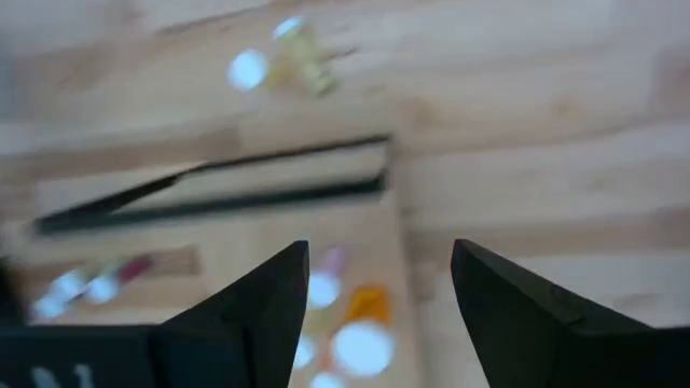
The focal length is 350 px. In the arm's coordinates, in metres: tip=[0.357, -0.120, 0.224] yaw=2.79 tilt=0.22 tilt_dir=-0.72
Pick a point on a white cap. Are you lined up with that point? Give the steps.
White cap: pixel (362, 341)
Spot straight below the gripper: (410, 147)
Error right in the picture ≈ -0.025 m
Error up in the picture ≈ -0.133 m
Picture right, in the arm's axes = (cos(yaw), sin(yaw)) = (cos(2.79), sin(2.79)) = (-0.939, 0.344)
Picture up, in the arm's axes = (-sin(yaw), cos(yaw)) = (-0.344, -0.939)
Move = error right · picture right + error up · picture up = -0.025 · (-0.939, 0.344) + (-0.133) · (-0.344, -0.939) = (0.069, 0.116) m
New position = tip + move = (0.357, -0.120) + (0.069, 0.116) = (0.426, -0.004) m
Distance to move = √(0.069² + 0.116²) = 0.135 m
Lined up (within 0.02 m)? 0.135 ≥ 0.02, so no
